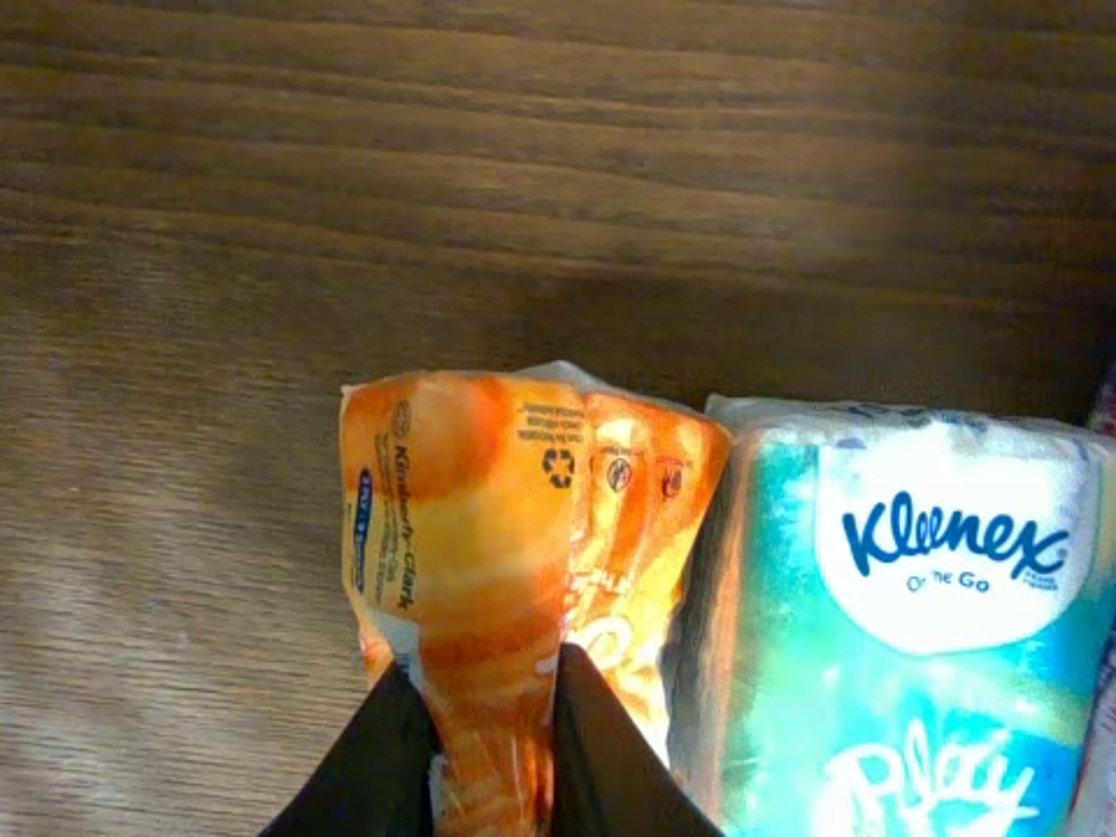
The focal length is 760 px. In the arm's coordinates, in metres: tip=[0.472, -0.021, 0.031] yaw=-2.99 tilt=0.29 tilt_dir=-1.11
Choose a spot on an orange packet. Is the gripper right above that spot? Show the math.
Orange packet: at (508, 524)
Where the gripper would land: (489, 687)
Error right in the image ≈ 0.003 m
Error up in the image ≈ 0.026 m
Image right, in the arm's axes = (cos(yaw), sin(yaw)) = (cos(-2.99), sin(-2.99)) = (-0.989, -0.151)
Image up, in the arm's axes = (-sin(yaw), cos(yaw)) = (0.151, -0.989)
Move = error right * image right + error up * image up = 0.003 * (-0.989, -0.151) + 0.026 * (0.151, -0.989) = (0.001, -0.026) m
Goal = tip + move = (0.472, -0.021) + (0.001, -0.026) = (0.473, -0.047) m
Distance to move = sqrt(0.001^2 + (-0.026)^2) = 0.026 m
Lined up (within 0.02 m)? 0.026 >= 0.02, so no
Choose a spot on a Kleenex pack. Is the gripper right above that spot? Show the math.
Kleenex pack: at (926, 607)
Where the gripper would land: (489, 687)
Error right in the image ≈ 0.056 m
Error up in the image ≈ 0.009 m
Image right, in the arm's axes = (cos(yaw), sin(yaw)) = (cos(-2.99), sin(-2.99)) = (-0.989, -0.151)
Image up, in the arm's axes = (-sin(yaw), cos(yaw)) = (0.151, -0.989)
Move = error right * image right + error up * image up = 0.056 * (-0.989, -0.151) + 0.009 * (0.151, -0.989) = (-0.054, -0.017) m
Goal = tip + move = (0.472, -0.021) + (-0.054, -0.017) = (0.418, -0.038) m
Distance to move = sqrt((-0.054)^2 + (-0.017)^2) = 0.057 m
Lined up (within 0.02 m)? 0.057 >= 0.02, so no
